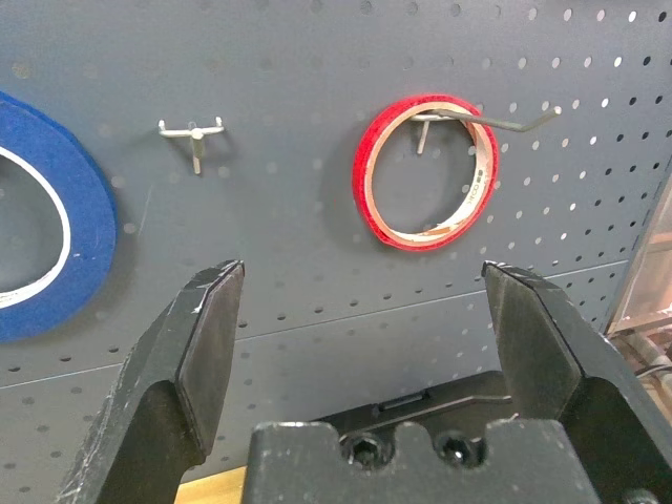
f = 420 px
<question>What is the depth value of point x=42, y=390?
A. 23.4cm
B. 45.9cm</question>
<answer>A</answer>
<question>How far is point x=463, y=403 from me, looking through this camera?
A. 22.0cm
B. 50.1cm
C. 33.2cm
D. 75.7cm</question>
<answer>C</answer>
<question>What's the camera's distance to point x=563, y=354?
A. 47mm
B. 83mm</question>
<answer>B</answer>
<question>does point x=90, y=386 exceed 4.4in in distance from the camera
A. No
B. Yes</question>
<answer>B</answer>
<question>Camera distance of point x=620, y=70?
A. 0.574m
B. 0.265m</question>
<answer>B</answer>
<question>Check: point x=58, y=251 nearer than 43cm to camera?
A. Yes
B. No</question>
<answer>A</answer>
